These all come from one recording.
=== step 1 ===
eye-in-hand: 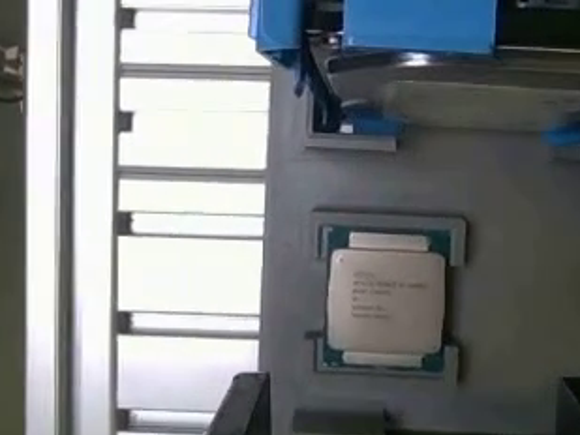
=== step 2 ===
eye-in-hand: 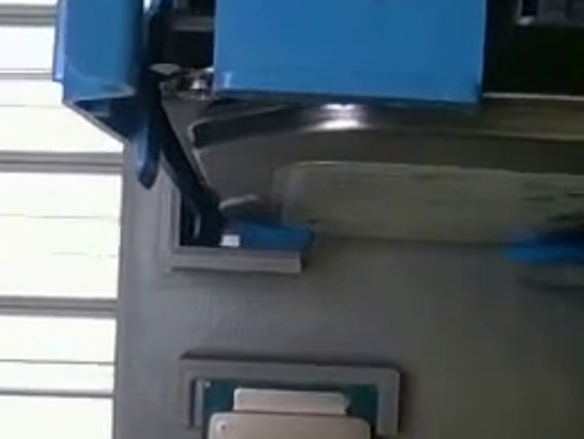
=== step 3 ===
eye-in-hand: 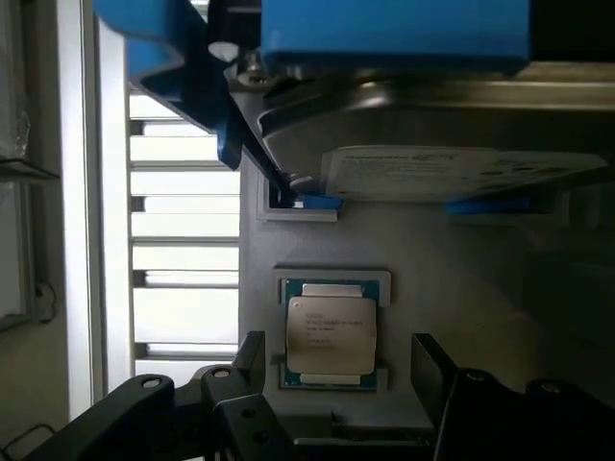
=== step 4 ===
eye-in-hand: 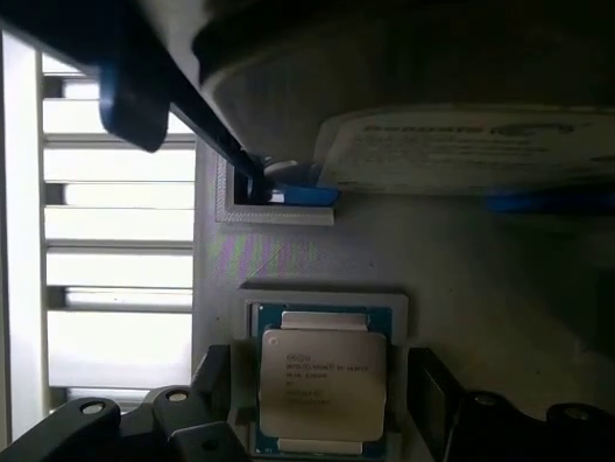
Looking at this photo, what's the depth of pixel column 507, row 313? 16.7 centimeters
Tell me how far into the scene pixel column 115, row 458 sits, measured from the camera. 8.9 centimeters
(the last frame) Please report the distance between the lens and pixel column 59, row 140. 16.9 centimeters
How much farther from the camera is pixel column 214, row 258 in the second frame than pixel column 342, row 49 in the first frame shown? 7.5 centimeters
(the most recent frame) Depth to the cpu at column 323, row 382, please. 15.4 centimeters
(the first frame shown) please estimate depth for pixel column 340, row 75 15.0 centimeters
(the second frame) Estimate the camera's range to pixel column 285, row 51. 8.6 centimeters
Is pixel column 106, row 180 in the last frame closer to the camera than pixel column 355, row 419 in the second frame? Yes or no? Yes
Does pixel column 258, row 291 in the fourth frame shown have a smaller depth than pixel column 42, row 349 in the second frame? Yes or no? Yes
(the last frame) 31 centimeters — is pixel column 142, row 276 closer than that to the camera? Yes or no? Yes
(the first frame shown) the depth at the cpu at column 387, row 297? 26.8 centimeters
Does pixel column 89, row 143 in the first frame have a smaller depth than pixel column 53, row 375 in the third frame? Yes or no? Yes
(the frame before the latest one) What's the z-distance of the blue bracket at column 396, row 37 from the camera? 3.5 centimeters
